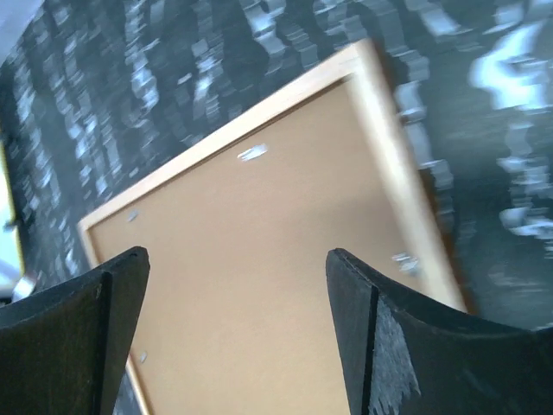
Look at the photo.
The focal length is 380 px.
Which of the point at (377, 309) and the point at (394, 79) is the camera farther from?
Farther: the point at (394, 79)

Which of the point at (479, 57) and the point at (17, 341) is the camera farther from?
Farther: the point at (479, 57)

Which of the point at (350, 30) and the point at (16, 119) is the camera farther from?
Farther: the point at (16, 119)

I need to know: is the point at (0, 188) over 100 centimetres from the camera? Return a boolean.
false

If you stretched a string from the point at (0, 188) straight to the point at (17, 341), how long would it be?
~71.8 centimetres

